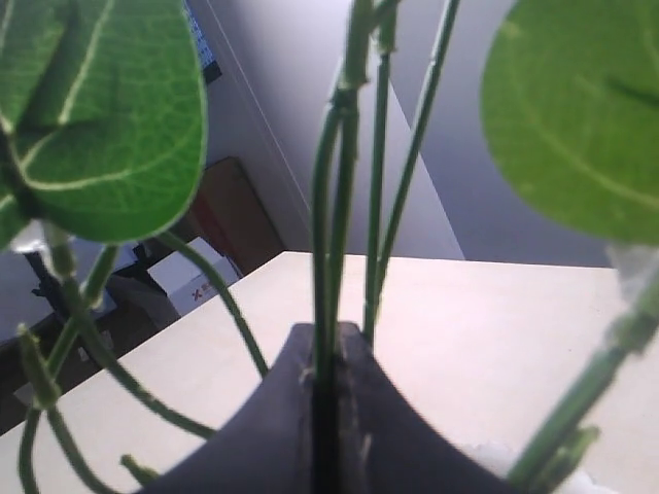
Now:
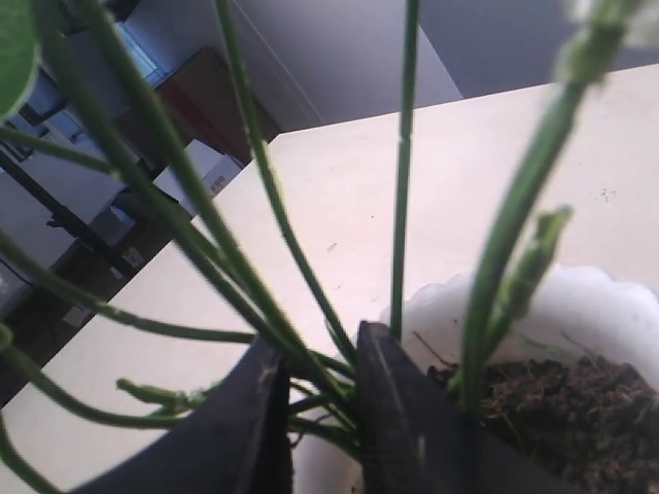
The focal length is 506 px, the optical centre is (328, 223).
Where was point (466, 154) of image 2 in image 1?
[460, 316]
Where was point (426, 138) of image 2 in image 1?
[424, 290]
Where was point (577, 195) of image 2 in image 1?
[561, 381]
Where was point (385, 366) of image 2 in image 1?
on the gripper
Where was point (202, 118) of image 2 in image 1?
[211, 219]
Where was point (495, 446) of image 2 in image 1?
on the gripper
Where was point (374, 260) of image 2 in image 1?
hidden
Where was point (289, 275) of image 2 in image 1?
hidden
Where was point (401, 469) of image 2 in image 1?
on the gripper
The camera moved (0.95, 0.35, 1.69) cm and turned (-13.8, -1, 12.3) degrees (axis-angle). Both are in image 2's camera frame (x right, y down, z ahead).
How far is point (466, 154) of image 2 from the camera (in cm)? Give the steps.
In image 1: (460, 316)
Lens distortion: small
Corrected for the turn = (460, 316) rotated by (13.8, 1, -12.3) degrees = (472, 163)
Disparity in y = 163 - 154 = 9 px, too small to triangulate
Depth ~ 39.4 cm
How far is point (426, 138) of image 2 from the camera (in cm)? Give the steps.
In image 1: (424, 290)
Lens distortion: small
Corrected for the turn = (424, 290) rotated by (13.8, 1, -12.3) degrees = (432, 145)
Disparity in y = 145 - 138 = 7 px, too small to triangulate
Depth ~ 45.8 cm
